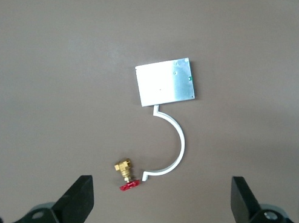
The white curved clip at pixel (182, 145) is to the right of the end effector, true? yes
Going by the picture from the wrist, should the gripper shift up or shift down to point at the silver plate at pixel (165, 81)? up
